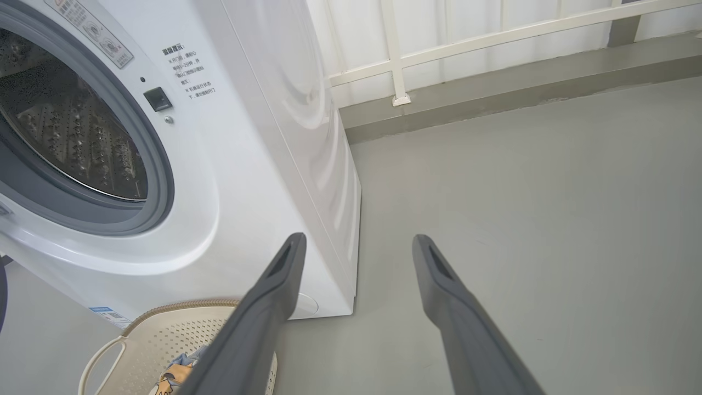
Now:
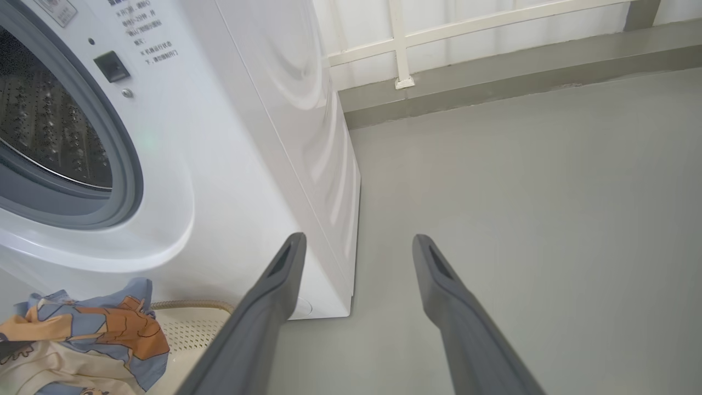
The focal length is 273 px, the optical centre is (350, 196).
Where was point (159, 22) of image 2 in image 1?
[202, 67]
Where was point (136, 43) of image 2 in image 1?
[182, 82]
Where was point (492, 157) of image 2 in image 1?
[483, 167]
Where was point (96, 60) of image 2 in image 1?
[145, 94]
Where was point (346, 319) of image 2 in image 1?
[349, 317]
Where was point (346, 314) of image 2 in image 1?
[350, 312]
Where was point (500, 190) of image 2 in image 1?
[490, 198]
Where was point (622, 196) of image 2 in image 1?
[601, 201]
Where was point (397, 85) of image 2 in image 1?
[394, 103]
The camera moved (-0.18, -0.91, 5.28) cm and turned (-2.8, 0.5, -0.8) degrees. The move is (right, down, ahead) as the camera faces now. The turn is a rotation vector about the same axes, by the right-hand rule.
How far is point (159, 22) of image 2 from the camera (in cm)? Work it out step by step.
Same point in image 1: (202, 67)
Lens distortion: too large to triangulate
Estimated depth ≈ 18.3 cm
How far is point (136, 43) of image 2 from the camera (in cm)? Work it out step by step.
Same point in image 1: (182, 82)
Lens distortion: too large to triangulate
Estimated depth ≈ 19.2 cm
